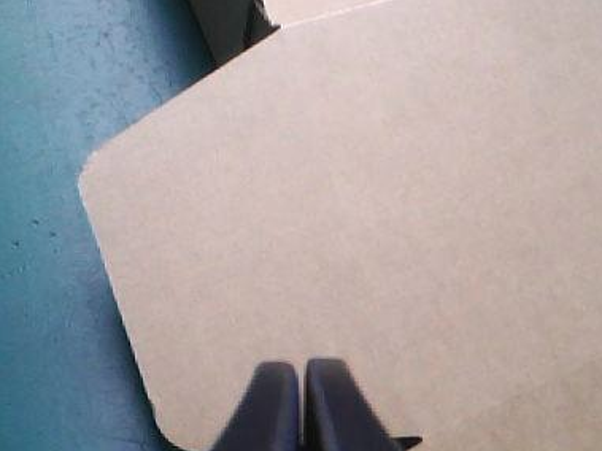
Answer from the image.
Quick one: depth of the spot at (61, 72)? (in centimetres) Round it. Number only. 41
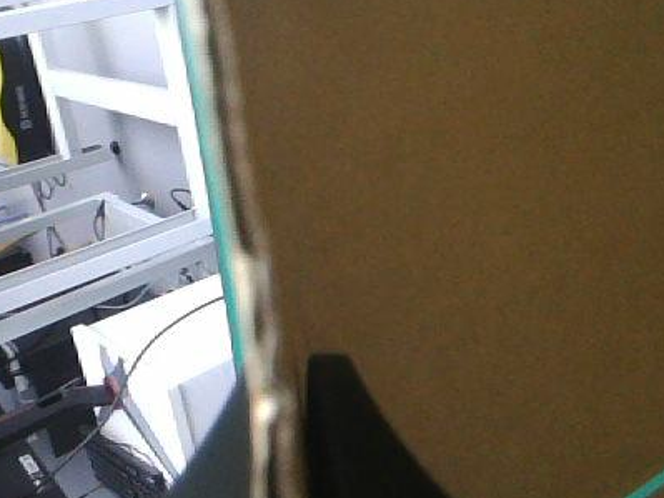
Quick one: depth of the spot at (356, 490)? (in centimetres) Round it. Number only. 8
